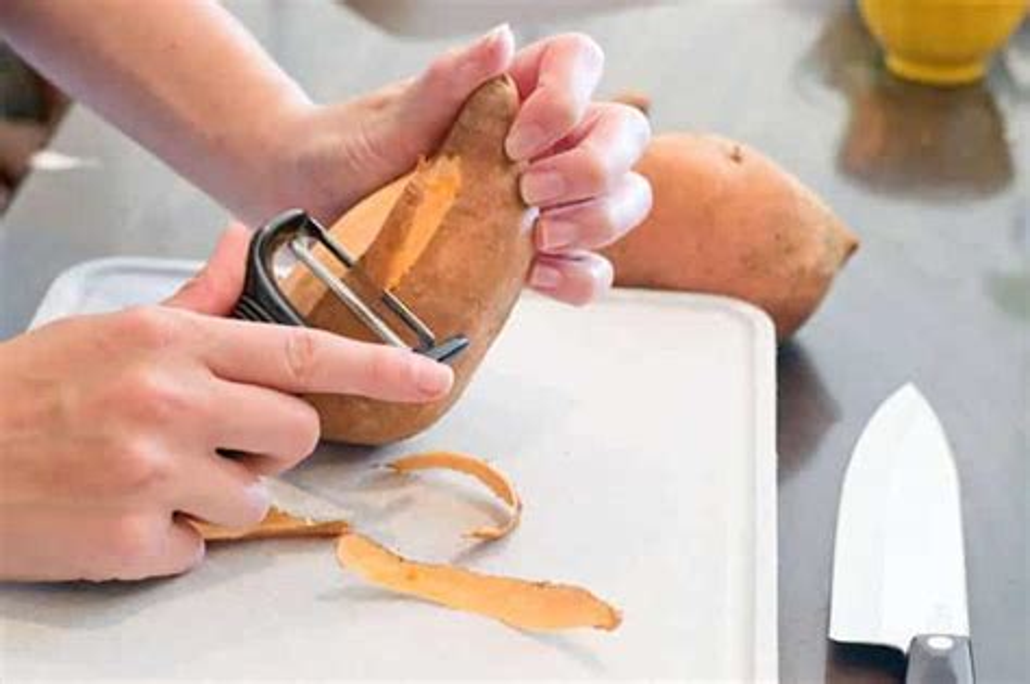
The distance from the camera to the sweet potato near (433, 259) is 102.3 cm.
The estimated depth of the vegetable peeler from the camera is 101.6 cm.
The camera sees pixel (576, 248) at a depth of 108.6 cm.
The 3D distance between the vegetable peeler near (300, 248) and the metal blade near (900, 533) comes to 24.4 cm.
